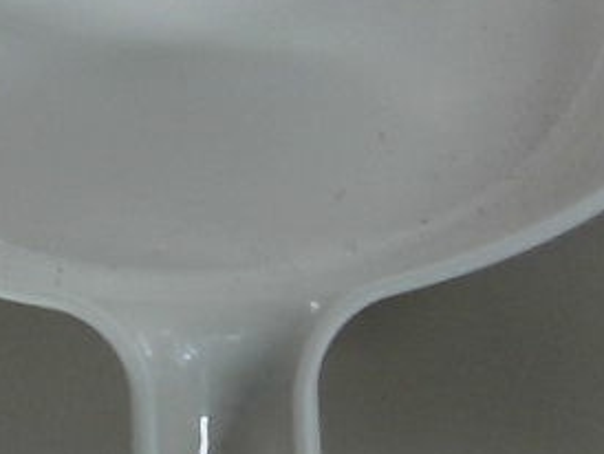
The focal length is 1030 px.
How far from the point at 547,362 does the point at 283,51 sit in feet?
0.306

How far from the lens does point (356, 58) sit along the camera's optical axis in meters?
0.235

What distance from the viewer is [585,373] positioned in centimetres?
24.4

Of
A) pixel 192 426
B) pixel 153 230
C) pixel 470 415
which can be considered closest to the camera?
pixel 192 426

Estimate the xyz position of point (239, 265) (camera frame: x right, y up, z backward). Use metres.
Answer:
(-0.013, -0.008, -0.215)

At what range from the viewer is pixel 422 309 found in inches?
9.61

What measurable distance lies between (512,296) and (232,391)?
0.337 feet

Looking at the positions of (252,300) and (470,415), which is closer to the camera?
(252,300)

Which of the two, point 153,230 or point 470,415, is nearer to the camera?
point 153,230

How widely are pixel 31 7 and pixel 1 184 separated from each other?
0.042m

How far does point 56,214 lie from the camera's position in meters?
0.220

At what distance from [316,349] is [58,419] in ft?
0.326

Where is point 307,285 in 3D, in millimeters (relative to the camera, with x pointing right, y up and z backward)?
(1, -10, -182)

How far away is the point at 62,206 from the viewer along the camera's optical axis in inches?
8.69

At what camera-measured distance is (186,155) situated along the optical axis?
0.227m

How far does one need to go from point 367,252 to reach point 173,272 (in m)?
0.040

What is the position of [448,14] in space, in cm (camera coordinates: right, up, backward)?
(3.1, 4.6, -23.6)

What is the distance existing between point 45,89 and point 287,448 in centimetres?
11.1

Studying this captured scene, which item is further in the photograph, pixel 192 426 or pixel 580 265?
pixel 580 265

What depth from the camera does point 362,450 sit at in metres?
0.240

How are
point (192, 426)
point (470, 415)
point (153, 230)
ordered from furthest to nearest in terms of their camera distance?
1. point (470, 415)
2. point (153, 230)
3. point (192, 426)

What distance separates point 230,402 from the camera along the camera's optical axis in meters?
0.161

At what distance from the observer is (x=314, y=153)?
22.8 cm
